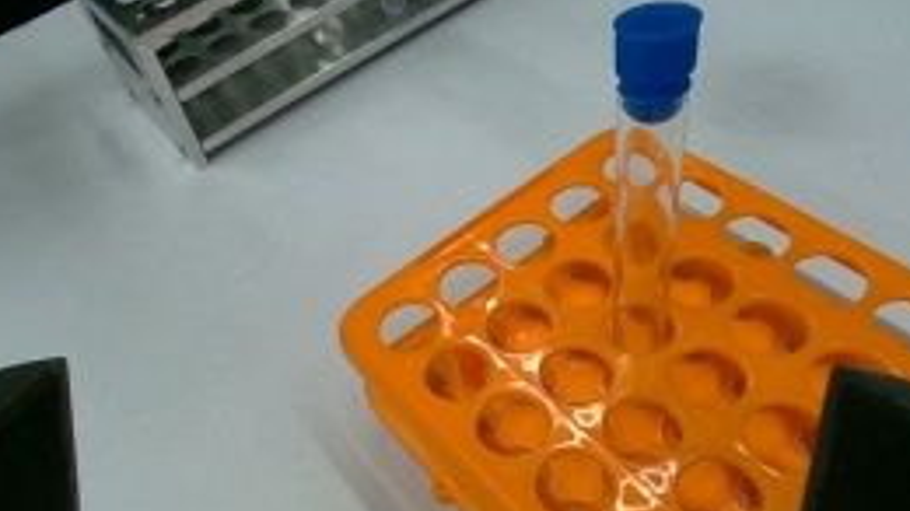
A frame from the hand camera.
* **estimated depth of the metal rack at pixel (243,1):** 0.35 m.
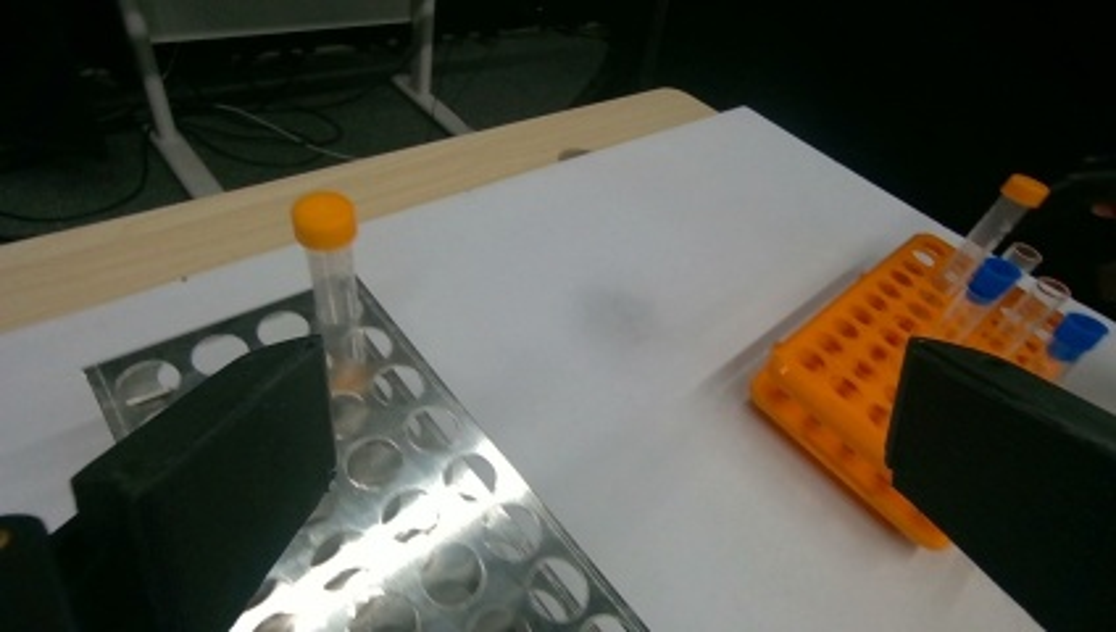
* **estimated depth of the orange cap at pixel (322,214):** 0.20 m.
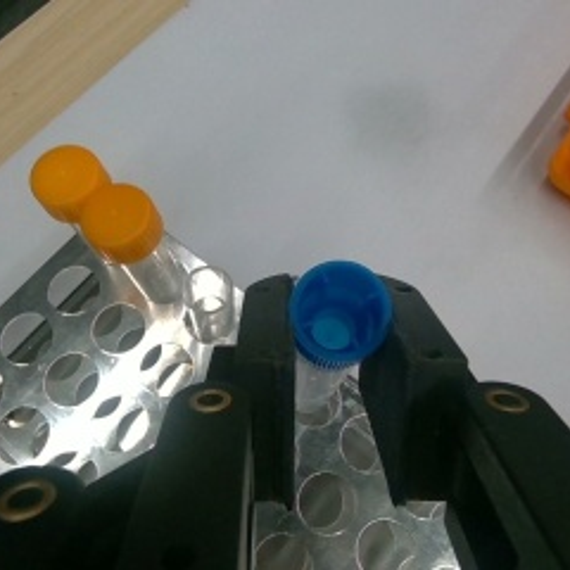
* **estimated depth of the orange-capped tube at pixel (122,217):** 0.14 m.
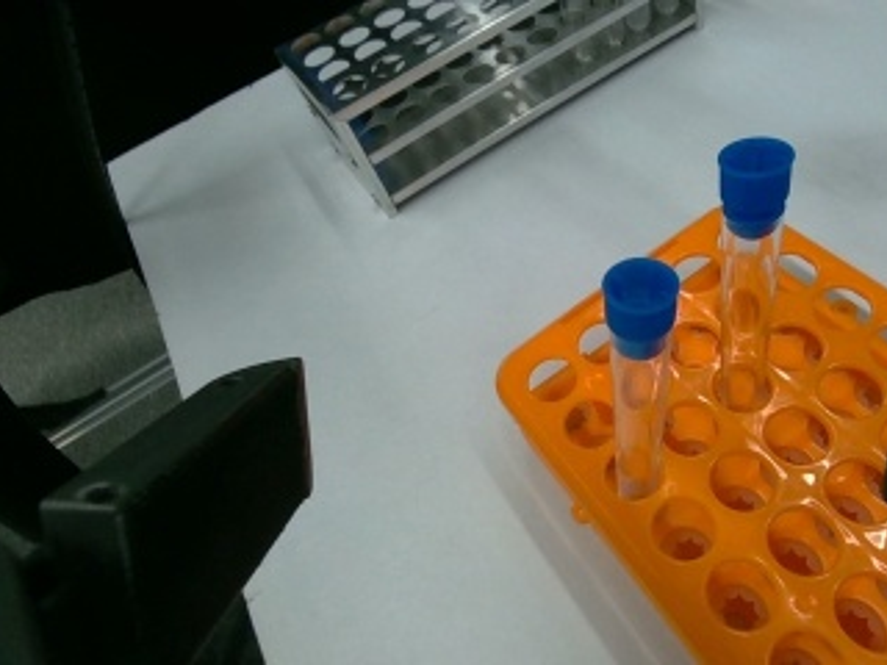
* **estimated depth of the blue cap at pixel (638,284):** 0.13 m.
